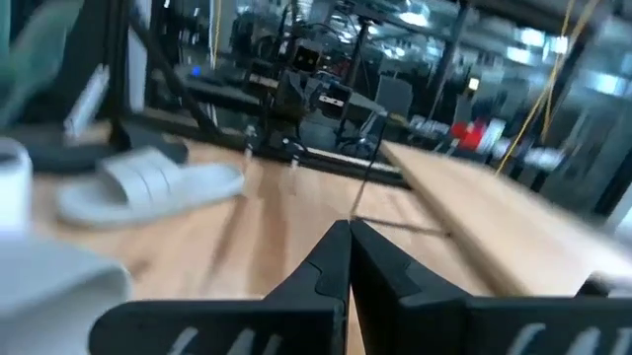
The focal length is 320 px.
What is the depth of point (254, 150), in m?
0.75
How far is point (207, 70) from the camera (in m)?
1.23
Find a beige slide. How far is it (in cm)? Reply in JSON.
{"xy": [153, 187], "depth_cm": 39.5}
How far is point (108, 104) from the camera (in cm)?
68.9
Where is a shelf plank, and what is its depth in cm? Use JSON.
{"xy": [494, 201], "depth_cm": 36.4}
